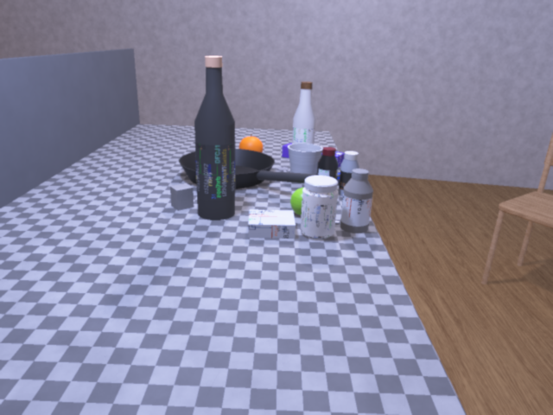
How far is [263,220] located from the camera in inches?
30.62

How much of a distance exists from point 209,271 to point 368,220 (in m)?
0.32

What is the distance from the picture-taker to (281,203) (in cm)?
93.3

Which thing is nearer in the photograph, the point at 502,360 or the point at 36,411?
the point at 36,411

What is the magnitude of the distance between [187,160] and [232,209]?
315 millimetres

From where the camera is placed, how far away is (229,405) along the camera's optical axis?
420mm

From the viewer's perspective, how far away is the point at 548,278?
240.3cm

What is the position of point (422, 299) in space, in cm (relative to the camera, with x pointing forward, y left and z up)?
(216.4, -73.8, -46.6)

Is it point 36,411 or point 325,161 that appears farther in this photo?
point 325,161

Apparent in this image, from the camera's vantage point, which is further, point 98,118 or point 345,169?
point 98,118

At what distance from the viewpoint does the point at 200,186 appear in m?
0.82

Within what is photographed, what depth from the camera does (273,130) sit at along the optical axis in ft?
5.39

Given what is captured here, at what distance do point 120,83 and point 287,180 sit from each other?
33.43 inches

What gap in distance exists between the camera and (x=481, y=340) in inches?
74.18

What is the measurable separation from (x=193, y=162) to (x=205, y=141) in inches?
14.05

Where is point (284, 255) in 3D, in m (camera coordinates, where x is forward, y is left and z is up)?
(0.713, -0.014, -0.080)

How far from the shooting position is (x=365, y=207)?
2.576 ft
